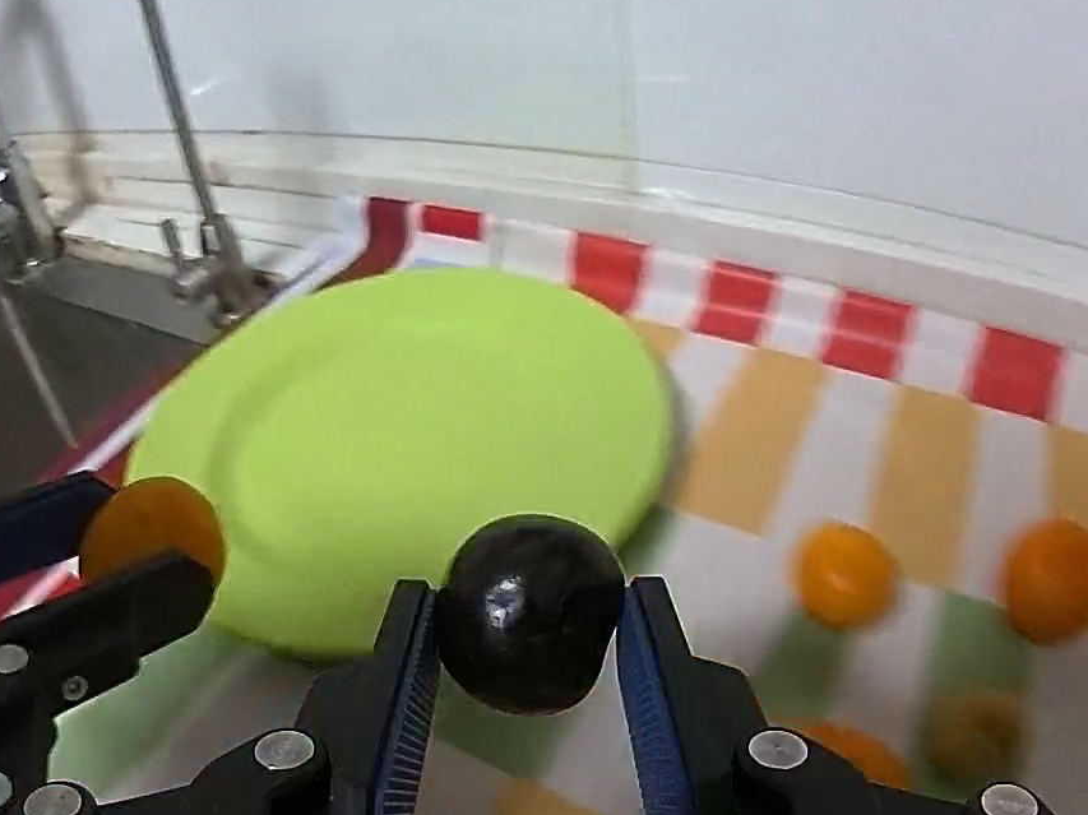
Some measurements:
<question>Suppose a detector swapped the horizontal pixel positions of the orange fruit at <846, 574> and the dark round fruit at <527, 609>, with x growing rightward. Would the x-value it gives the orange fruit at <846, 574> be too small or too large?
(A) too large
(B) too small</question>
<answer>B</answer>
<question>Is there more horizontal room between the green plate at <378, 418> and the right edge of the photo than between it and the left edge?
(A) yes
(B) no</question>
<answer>A</answer>
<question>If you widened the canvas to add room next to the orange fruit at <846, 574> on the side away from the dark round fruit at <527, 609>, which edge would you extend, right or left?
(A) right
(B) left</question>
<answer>A</answer>
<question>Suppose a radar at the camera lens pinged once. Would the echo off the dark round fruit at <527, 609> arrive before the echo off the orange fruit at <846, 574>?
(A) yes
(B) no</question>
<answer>A</answer>
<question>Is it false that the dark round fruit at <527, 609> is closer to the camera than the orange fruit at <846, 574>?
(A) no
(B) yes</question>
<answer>A</answer>
